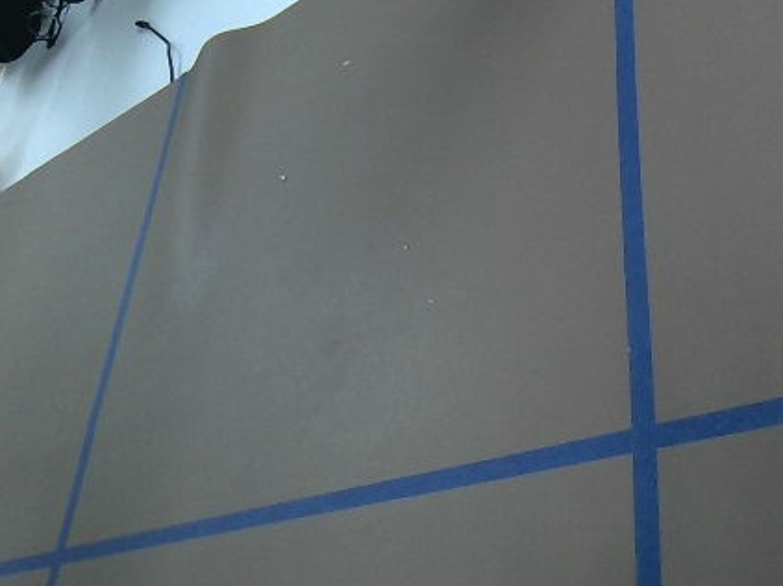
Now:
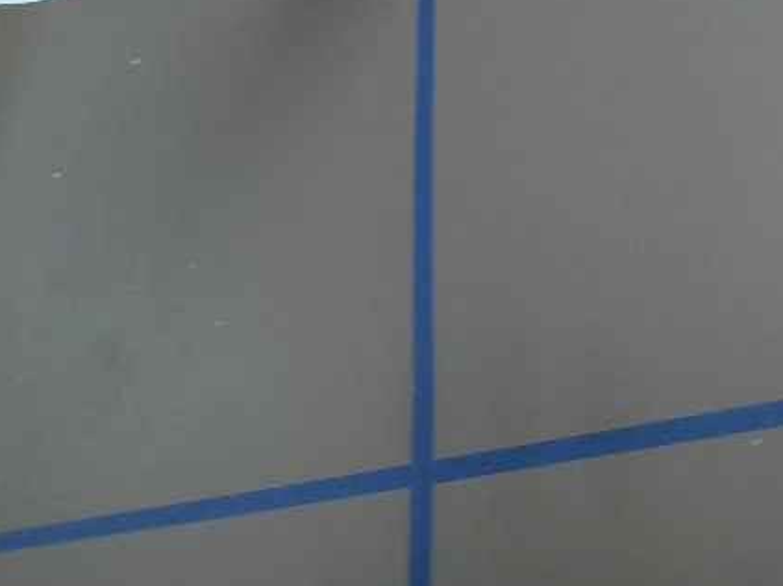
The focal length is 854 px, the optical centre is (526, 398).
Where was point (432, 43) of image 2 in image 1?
out of view
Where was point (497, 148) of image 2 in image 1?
out of view
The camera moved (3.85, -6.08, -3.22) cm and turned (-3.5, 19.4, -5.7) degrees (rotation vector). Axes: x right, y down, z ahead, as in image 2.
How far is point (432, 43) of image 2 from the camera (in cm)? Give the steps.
Match in image 1: out of view, so can't triangulate
Depth by eye ≈ 42.1 cm
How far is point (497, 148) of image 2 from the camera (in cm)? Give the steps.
Match in image 1: out of view, so can't triangulate
Depth by eye ≈ 39.1 cm
